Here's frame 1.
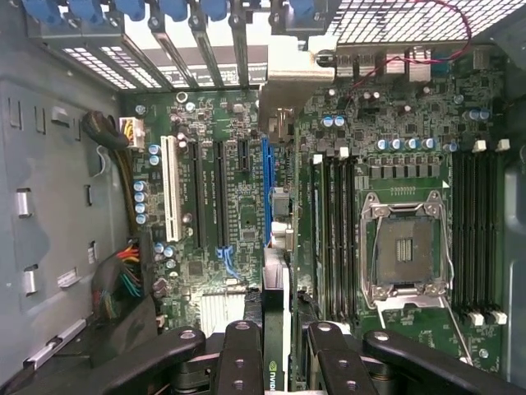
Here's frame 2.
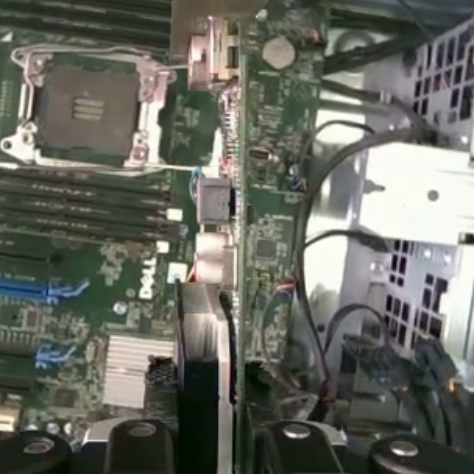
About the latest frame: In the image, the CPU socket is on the left.
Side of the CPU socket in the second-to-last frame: right.
